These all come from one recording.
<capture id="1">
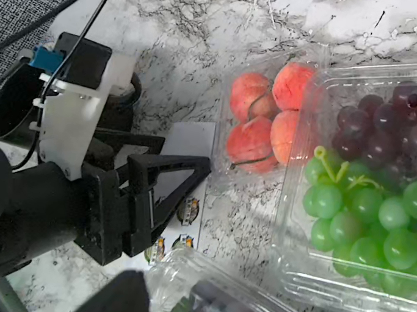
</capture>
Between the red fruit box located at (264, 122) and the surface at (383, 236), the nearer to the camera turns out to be the surface at (383, 236).
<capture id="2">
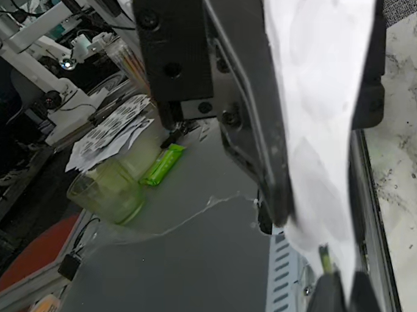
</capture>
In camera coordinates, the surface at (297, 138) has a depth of 10 centimeters.
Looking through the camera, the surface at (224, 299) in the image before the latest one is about 29 centimeters away.
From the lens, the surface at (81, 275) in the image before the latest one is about 49 centimeters away.
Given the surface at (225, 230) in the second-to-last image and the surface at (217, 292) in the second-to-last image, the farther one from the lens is the surface at (225, 230) in the second-to-last image.
